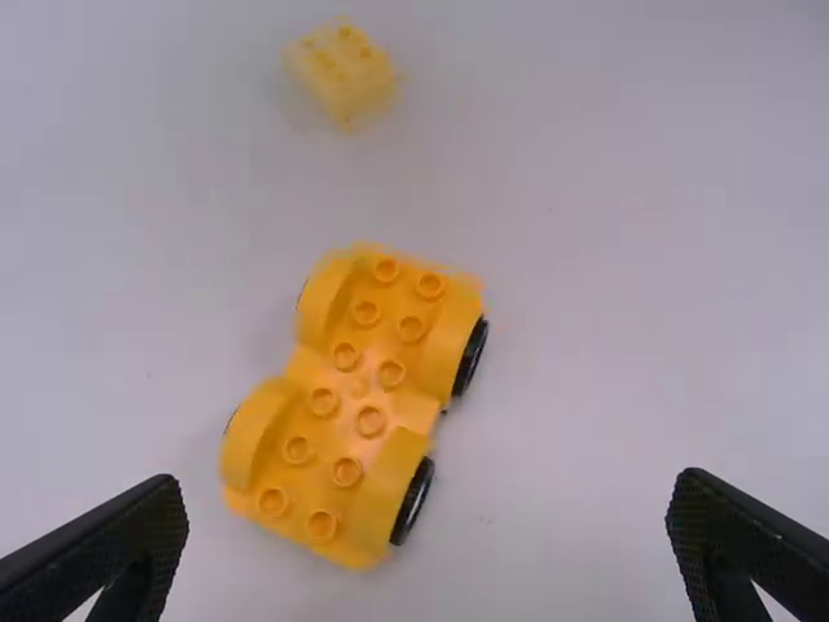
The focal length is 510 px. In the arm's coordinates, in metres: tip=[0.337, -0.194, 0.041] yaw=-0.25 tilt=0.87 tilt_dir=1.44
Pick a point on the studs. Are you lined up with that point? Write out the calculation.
Studs: pixel (371, 421)
Going straight down, the gripper lands at: (460, 514)
Gap right in the picture ~ -0.025 m
Gap up in the picture ~ 0.026 m
Picture right, in the arm's axes = (cos(yaw), sin(yaw)) = (cos(-0.25), sin(-0.25)) = (0.969, -0.247)
Picture up, in the arm's axes = (-sin(yaw), cos(yaw)) = (0.247, 0.969)
Move = gap right * picture right + gap up * picture up = -0.025 * (0.969, -0.247) + 0.026 * (0.247, 0.969) = (-0.018, 0.031) m
Goal = tip + move = (0.337, -0.194) + (-0.018, 0.031) = (0.319, -0.163) m
Distance to move = sqrt((-0.018)**2 + 0.031**2) = 0.036 m
Lined up (within 0.02 m)? 0.036 >= 0.02, so no
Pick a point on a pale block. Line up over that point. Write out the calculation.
Pale block: pixel (343, 73)
Going straight down, the gripper lands at: (460, 514)
Gap right in the picture ~ -0.042 m
Gap up in the picture ~ 0.173 m
Picture right, in the arm's axes = (cos(yaw), sin(yaw)) = (cos(-0.25), sin(-0.25)) = (0.969, -0.247)
Picture up, in the arm's axes = (-sin(yaw), cos(yaw)) = (0.247, 0.969)
Move = gap right * picture right + gap up * picture up = -0.042 * (0.969, -0.247) + 0.173 * (0.247, 0.969) = (0.002, 0.178) m
Goal = tip + move = (0.337, -0.194) + (0.002, 0.178) = (0.339, -0.016) m
Distance to move = sqrt(0.002**2 + 0.178**2) = 0.178 m
Lined up before the move (within 0.02 m)? 0.178 >= 0.02, so no
